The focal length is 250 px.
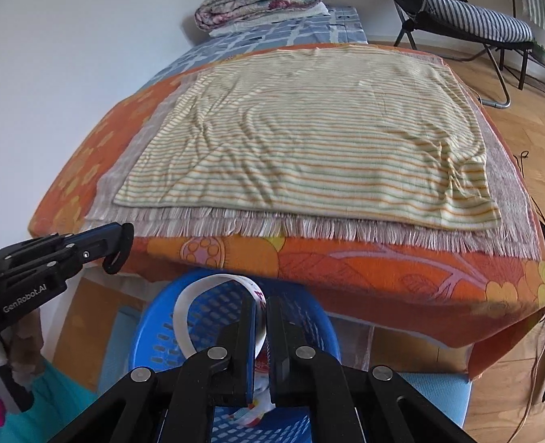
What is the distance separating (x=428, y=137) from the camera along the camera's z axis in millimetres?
246

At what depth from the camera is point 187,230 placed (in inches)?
10.29

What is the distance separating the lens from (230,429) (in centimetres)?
27.3

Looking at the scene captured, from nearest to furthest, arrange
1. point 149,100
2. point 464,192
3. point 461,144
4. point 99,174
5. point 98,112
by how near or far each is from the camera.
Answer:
1. point 464,192
2. point 461,144
3. point 99,174
4. point 149,100
5. point 98,112

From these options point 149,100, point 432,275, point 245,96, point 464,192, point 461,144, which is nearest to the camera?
point 432,275

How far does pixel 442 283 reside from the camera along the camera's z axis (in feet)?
0.55

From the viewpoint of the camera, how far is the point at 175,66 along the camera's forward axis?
0.94m

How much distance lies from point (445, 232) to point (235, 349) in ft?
0.68

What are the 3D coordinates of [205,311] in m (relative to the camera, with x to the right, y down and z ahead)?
(-0.099, 0.133, 0.342)

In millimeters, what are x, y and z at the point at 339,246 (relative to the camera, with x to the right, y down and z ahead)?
(59, 21, 210)

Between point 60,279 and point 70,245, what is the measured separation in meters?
0.03

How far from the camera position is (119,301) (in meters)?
0.62

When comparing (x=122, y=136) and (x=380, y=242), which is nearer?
(x=380, y=242)

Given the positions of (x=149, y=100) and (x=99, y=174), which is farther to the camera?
(x=149, y=100)

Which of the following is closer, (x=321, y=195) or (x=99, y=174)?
(x=321, y=195)

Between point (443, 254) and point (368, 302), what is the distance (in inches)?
3.26

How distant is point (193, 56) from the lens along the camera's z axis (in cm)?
94.2

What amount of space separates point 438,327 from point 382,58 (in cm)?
48.7

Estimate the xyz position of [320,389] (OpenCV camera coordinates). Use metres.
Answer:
(0.014, 0.047, 0.058)

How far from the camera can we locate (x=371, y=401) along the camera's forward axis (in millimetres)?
57

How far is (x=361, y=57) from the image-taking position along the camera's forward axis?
409 millimetres

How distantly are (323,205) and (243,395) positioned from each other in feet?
0.62

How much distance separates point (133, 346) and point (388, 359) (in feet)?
1.40
